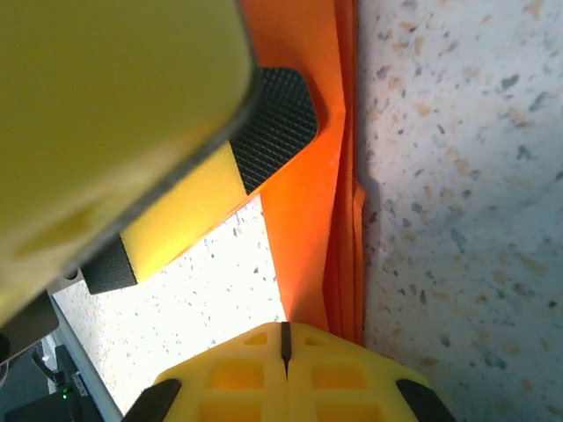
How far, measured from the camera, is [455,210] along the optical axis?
64 mm

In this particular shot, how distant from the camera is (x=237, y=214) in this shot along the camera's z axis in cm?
11.6

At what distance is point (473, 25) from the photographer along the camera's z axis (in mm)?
57

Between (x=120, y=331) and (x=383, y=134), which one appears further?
(x=120, y=331)

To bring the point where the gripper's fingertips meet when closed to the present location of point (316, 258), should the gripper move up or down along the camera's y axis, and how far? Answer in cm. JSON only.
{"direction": "up", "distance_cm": 2.4}

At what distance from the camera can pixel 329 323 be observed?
0.086 m

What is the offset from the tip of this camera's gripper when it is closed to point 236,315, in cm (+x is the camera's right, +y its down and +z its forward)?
(-1.8, 0.2, 3.2)

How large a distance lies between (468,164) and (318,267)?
3.9 cm

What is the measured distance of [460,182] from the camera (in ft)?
0.204

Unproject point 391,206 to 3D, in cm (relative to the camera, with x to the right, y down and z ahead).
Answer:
(2.3, -0.2, 7.3)

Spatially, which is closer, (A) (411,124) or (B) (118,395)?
(A) (411,124)

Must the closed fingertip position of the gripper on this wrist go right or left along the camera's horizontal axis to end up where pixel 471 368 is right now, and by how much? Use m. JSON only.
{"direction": "right", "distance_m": 0.035}

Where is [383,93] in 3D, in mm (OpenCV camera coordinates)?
(21, -25, 71)

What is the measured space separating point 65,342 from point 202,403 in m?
0.480

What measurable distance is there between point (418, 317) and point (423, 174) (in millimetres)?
30

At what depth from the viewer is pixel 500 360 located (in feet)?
0.202

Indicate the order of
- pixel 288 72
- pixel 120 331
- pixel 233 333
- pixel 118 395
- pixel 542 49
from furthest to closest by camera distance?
pixel 118 395 > pixel 120 331 > pixel 233 333 > pixel 288 72 > pixel 542 49

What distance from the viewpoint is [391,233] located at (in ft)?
0.243

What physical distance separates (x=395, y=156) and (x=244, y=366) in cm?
5.3

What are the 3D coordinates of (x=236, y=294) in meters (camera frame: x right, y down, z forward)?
(-0.017, 0.028, 0.123)

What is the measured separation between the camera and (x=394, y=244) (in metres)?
0.074

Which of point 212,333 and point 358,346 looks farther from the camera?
point 212,333

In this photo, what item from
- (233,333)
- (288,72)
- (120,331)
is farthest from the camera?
(120,331)

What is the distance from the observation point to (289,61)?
0.075m

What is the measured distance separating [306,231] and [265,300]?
0.124 feet

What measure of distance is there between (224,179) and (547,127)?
60mm

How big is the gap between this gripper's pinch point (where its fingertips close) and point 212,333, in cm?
5.8
